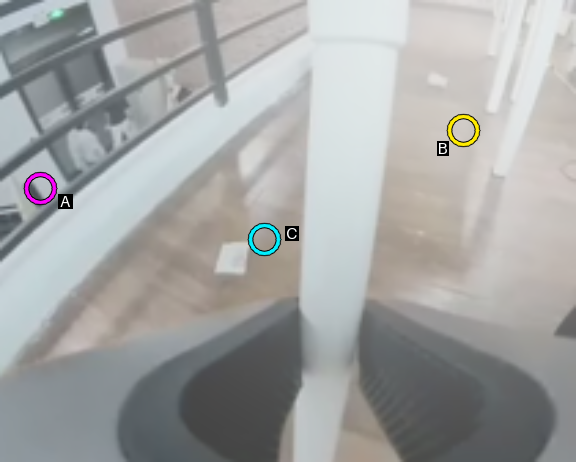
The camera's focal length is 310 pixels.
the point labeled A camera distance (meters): 4.73
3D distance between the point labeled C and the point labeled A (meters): 5.64
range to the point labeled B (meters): 1.22
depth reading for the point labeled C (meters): 0.98
